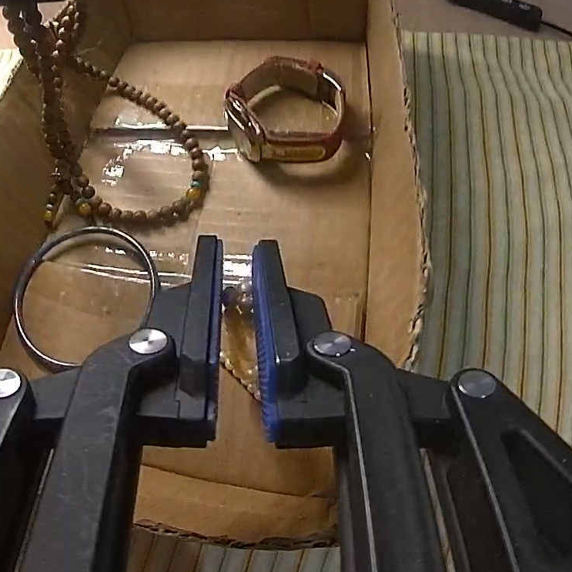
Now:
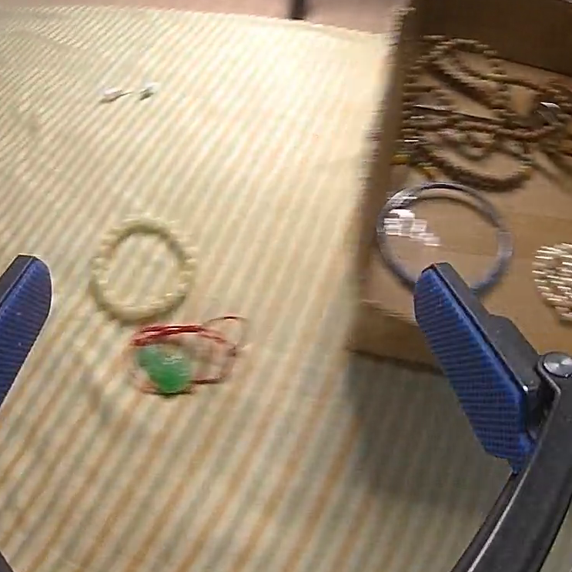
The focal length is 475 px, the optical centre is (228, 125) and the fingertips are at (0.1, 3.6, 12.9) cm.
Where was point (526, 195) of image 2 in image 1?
[215, 224]
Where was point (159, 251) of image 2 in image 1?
out of view
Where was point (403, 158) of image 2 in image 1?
[56, 201]
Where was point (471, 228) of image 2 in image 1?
[118, 279]
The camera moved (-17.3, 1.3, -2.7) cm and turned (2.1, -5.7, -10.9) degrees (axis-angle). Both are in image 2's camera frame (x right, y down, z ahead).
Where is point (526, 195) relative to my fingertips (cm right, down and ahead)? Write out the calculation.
Same point in image 1: (215, 224)
Lens distortion: too large to triangulate
Depth ≈ 23.8 cm
Right of the camera ≈ 17.5 cm
Down from the camera ≈ 4.1 cm
From the fingertips = (right, down, depth) - fingertips = (17.5, 4.1, 23.8) - (0.1, 3.6, 12.9) = (17.4, 0.5, 10.9) cm
Between the fingers? no
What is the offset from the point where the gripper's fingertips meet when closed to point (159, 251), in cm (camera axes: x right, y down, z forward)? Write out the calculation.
Same point in image 1: out of view, so can't triangulate
Depth ≈ 25.1 cm
Right of the camera ≈ -3.8 cm
Down from the camera ≈ 6.9 cm
From the fingertips = (right, down, depth) - fingertips = (-3.8, 6.9, 25.1) - (0.1, 3.6, 12.9) = (-3.9, 3.3, 12.2) cm
Between the fingers? no
